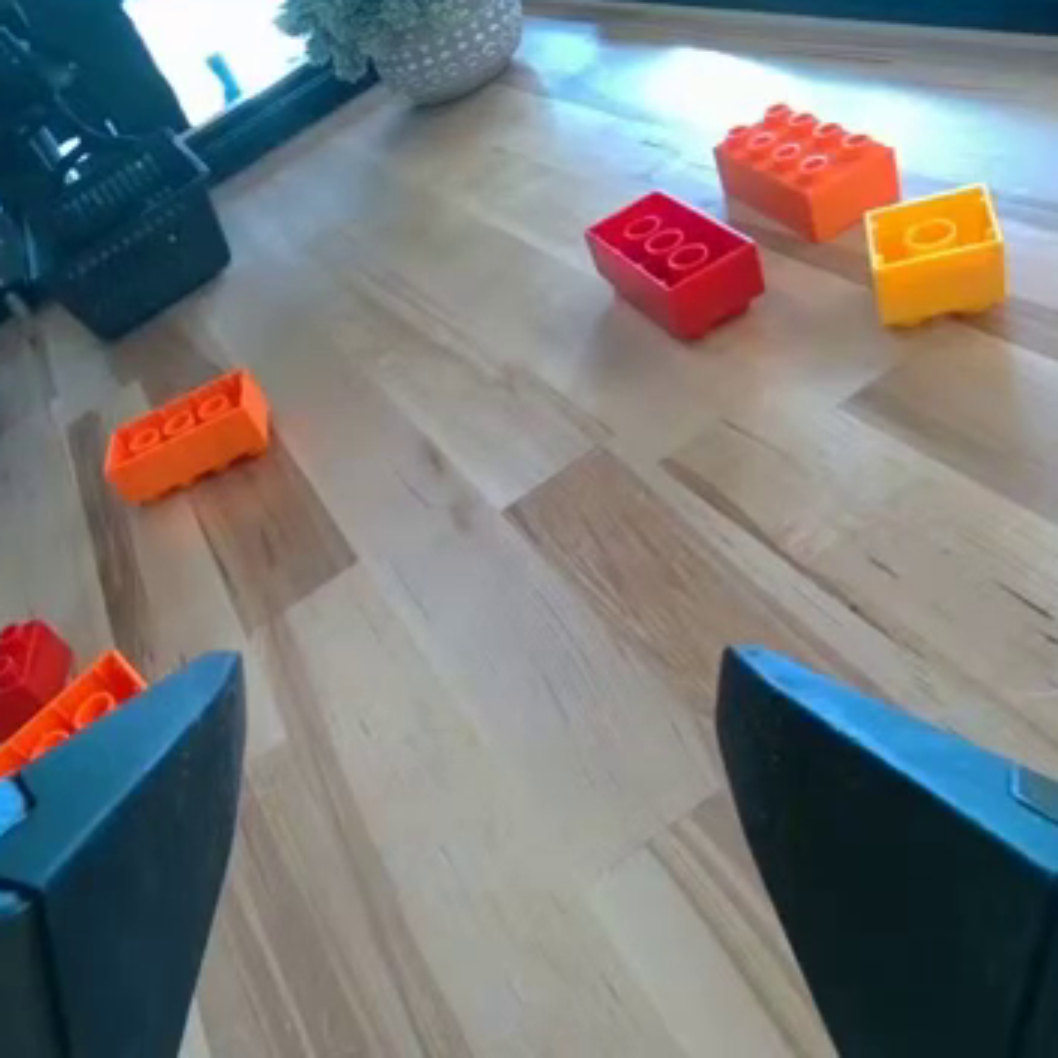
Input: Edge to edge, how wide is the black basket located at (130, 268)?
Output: 0.098 m.
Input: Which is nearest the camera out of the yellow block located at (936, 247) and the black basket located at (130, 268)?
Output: The yellow block.
